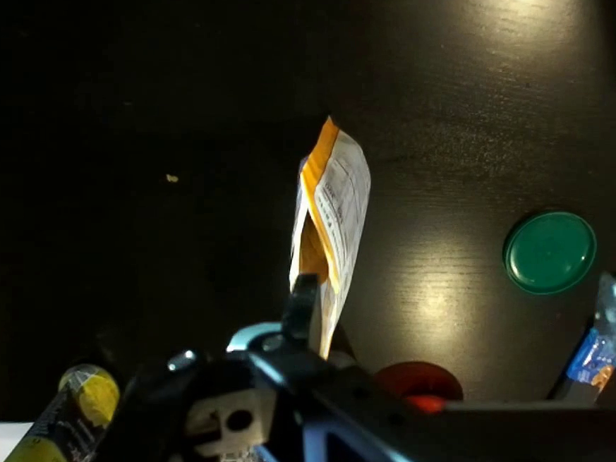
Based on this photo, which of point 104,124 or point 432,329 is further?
point 432,329

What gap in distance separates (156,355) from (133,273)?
0.10 m

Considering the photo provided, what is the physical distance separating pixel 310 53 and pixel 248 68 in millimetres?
50

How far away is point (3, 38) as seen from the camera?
16.39 inches

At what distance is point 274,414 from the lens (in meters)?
0.12

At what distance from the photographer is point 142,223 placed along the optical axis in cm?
47.8

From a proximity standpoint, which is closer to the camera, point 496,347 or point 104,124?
point 104,124

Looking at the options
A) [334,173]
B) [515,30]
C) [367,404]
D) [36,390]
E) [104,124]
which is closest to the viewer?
[367,404]

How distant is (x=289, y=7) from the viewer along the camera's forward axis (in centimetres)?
39.8

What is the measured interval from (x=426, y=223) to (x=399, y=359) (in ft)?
0.51

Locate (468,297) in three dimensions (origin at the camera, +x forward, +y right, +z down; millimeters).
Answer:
(501, 160, 66)

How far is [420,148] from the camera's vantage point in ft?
1.44

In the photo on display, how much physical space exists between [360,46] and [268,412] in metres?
0.35

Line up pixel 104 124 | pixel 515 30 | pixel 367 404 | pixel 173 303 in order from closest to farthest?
pixel 367 404 < pixel 515 30 < pixel 104 124 < pixel 173 303

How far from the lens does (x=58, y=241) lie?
1.603ft

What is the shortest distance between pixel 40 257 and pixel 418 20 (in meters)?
0.39

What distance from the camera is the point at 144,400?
100mm

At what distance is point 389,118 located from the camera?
0.43 metres

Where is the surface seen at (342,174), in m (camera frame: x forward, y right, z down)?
(0.326, 0.022, -0.036)

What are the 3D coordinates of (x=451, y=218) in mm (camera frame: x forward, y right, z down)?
(466, 133, -12)

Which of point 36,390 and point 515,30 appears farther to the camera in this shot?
point 36,390

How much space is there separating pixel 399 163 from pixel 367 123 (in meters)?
0.05

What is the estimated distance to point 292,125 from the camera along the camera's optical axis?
43.6cm
